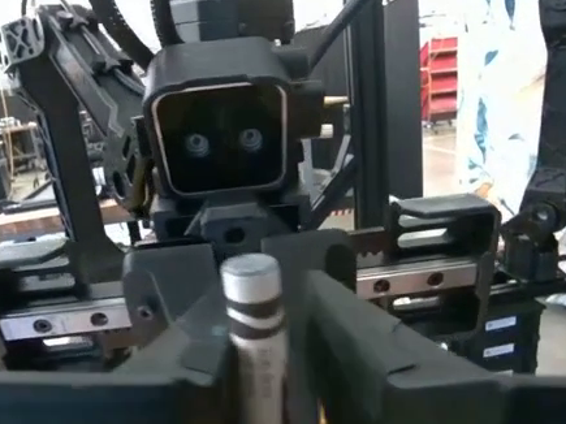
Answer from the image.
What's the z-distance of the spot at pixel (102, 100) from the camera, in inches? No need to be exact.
12 in

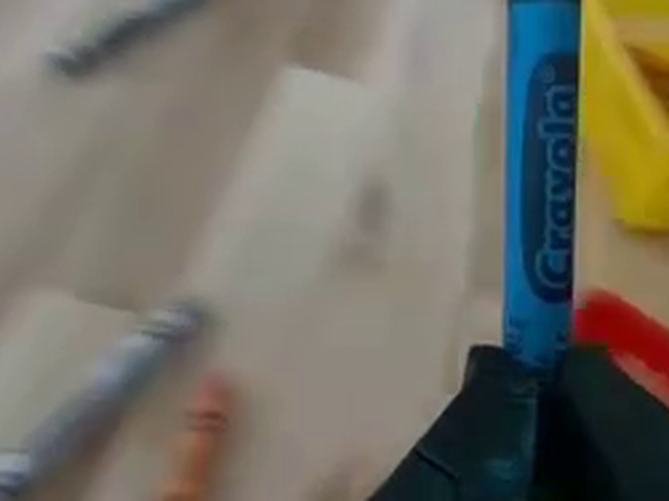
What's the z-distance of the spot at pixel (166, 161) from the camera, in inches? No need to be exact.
13 in

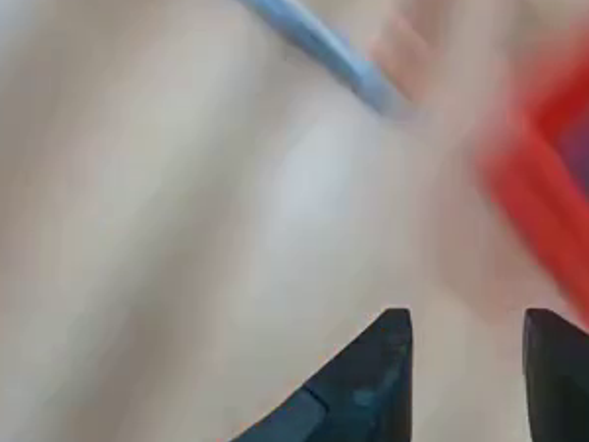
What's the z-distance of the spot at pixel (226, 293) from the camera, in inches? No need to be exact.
8 in

